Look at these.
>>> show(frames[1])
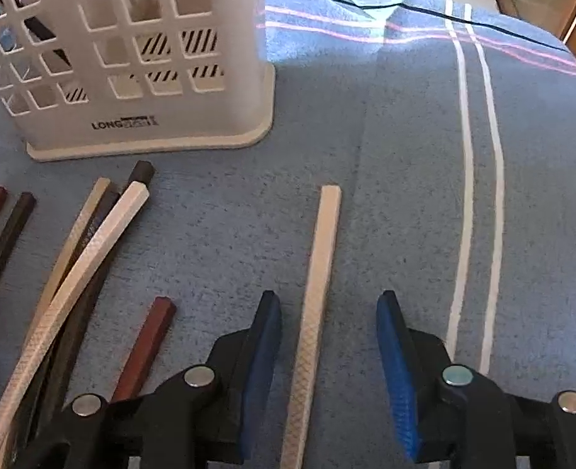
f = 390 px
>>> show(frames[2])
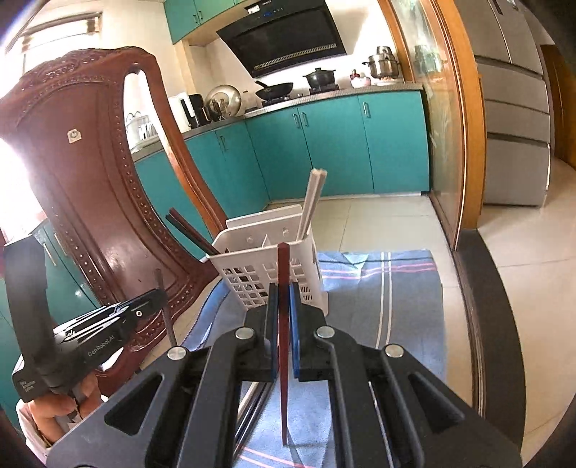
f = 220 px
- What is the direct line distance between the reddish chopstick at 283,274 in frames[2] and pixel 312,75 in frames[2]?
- About 1718 millimeters
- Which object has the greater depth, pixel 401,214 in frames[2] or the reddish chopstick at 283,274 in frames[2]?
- Pixel 401,214 in frames[2]
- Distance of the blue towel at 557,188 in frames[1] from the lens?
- About 135 millimeters
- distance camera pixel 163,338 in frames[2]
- About 314 millimeters
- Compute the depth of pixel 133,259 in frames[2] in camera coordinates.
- About 278 millimeters
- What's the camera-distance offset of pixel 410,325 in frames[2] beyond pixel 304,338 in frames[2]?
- About 174 millimeters
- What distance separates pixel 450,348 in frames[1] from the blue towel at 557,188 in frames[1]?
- About 86 millimeters
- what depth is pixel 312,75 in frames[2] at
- About 1339 millimeters
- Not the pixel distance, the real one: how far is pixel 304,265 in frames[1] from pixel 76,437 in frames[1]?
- About 93 millimeters
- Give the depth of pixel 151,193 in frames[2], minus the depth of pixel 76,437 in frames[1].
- 793 millimeters
